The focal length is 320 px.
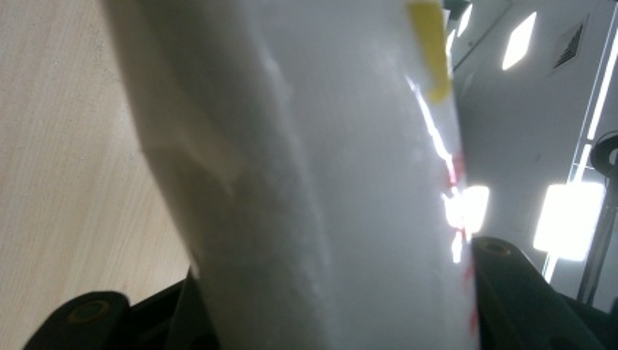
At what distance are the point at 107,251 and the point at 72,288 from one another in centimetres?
3.2

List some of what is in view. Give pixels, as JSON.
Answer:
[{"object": "bag", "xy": [314, 181]}]

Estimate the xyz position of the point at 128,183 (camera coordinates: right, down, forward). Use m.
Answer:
(-0.137, 0.006, 0.240)

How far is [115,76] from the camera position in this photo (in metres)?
0.196

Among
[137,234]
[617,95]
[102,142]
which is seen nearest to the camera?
[102,142]

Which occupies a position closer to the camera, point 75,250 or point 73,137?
point 73,137

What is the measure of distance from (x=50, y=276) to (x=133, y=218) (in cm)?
7.2

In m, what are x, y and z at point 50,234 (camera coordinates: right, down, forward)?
(-0.152, 0.035, 0.185)

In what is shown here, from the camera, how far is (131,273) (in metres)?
0.281

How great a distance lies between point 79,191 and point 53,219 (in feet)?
0.068

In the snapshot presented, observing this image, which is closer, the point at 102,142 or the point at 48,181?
the point at 48,181

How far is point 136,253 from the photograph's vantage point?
0.911ft

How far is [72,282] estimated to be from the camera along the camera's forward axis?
0.703ft

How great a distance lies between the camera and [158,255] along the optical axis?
31.7 centimetres

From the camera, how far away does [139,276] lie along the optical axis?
0.295 m

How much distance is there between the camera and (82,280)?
8.79 inches

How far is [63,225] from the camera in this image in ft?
0.631

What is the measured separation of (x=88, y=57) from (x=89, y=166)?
0.067 meters
